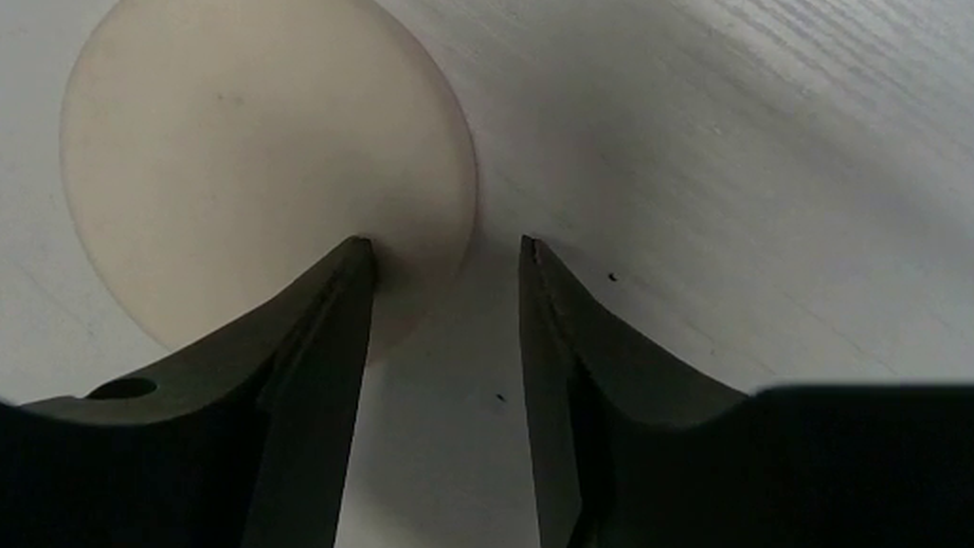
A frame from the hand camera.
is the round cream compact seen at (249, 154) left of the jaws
Yes
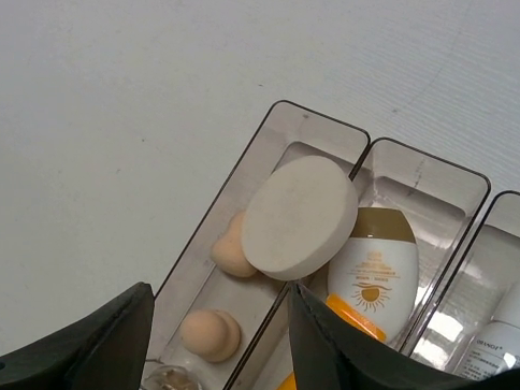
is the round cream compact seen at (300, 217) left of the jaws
No
